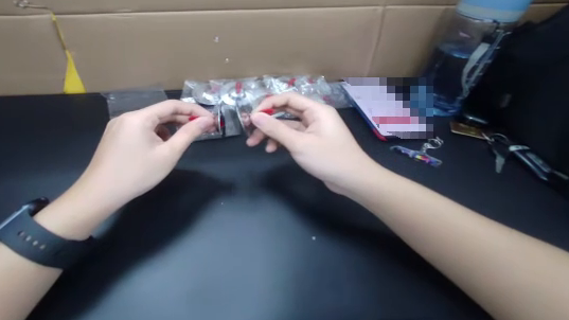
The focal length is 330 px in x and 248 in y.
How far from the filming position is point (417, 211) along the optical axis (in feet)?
1.00

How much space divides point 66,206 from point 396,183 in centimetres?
26.1

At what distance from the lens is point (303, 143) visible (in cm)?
31.2

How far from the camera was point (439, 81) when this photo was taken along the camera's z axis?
495mm

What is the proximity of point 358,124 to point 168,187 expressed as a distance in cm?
27.1

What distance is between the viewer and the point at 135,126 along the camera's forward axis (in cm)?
27.4

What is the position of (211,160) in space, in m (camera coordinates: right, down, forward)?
(-0.089, 0.000, 0.421)

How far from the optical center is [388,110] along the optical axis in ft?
1.66

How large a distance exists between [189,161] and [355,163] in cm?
20.3

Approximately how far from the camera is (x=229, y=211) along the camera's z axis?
0.38 m

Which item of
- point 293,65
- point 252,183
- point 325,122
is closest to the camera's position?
point 325,122

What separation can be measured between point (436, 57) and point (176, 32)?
379mm

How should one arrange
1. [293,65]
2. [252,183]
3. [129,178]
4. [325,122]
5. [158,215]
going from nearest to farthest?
[129,178] → [325,122] → [158,215] → [252,183] → [293,65]

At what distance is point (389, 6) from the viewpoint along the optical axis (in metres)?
0.44

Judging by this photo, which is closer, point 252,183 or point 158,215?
point 158,215

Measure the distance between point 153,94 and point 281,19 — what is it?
0.25 meters

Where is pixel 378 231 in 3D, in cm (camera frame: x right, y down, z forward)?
(8.9, 8.4, 38.3)

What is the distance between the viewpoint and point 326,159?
0.31m

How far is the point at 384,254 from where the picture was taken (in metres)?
0.37

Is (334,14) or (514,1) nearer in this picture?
(514,1)

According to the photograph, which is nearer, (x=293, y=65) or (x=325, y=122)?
(x=325, y=122)

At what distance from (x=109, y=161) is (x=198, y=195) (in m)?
0.13

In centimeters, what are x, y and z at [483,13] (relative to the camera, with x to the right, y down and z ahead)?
(23.8, -22.1, 36.0)
